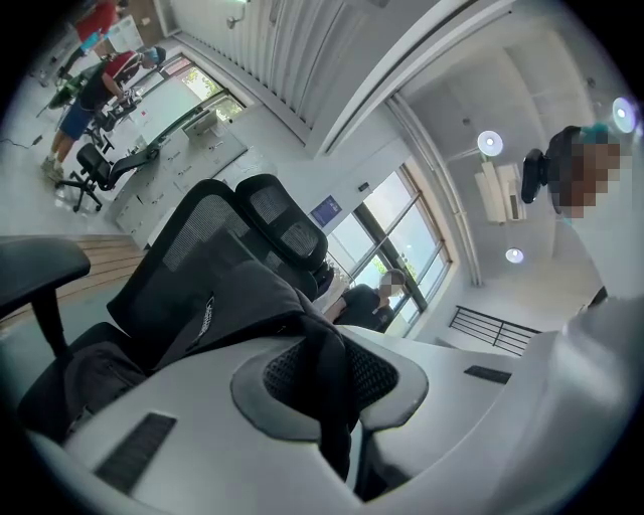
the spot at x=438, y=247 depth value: 3.79 metres
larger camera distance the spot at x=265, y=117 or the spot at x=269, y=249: the spot at x=265, y=117
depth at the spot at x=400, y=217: 3.18 metres
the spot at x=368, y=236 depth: 3.00 metres
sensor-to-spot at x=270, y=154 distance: 1.94 metres
